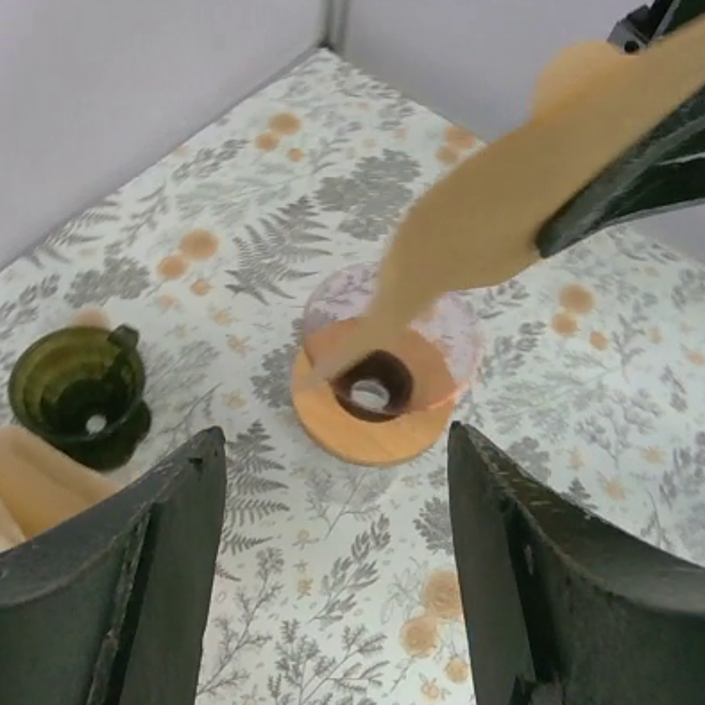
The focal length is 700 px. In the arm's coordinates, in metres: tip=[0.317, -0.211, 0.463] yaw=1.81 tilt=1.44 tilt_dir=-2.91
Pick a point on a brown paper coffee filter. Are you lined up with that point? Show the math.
Brown paper coffee filter: at (466, 237)
Spot straight below the gripper: (297, 700)
Error right in the picture ~ 0.038 m
Error up in the picture ~ 0.070 m
Picture right, in the arm's axes = (cos(yaw), sin(yaw)) = (cos(1.81), sin(1.81)) = (-0.237, 0.972)
Picture up, in the arm's axes = (-sin(yaw), cos(yaw)) = (-0.972, -0.237)
Move = error right * picture right + error up * picture up = 0.038 * (-0.237, 0.972) + 0.070 * (-0.972, -0.237) = (-0.077, 0.020) m
Target = tip + move = (0.317, -0.211) + (-0.077, 0.020) = (0.240, -0.191) m
Distance to move = sqrt((-0.077)**2 + 0.020**2) = 0.080 m
Lined up (within 0.02 m)? 0.080 >= 0.02, so no
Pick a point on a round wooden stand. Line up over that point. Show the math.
Round wooden stand: at (398, 439)
Spot straight below the gripper: (297, 700)
Error right in the picture ~ 0.064 m
Error up in the picture ~ 0.151 m
Picture right, in the arm's axes = (cos(yaw), sin(yaw)) = (cos(1.81), sin(1.81)) = (-0.237, 0.972)
Picture up, in the arm's axes = (-sin(yaw), cos(yaw)) = (-0.972, -0.237)
Move = error right * picture right + error up * picture up = 0.064 * (-0.237, 0.972) + 0.151 * (-0.972, -0.237) = (-0.162, 0.026) m
Target = tip + move = (0.317, -0.211) + (-0.162, 0.026) = (0.155, -0.185) m
Distance to move = sqrt((-0.162)**2 + 0.026**2) = 0.164 m
Lined up to begin with (within 0.02 m)? 0.164 >= 0.02, so no
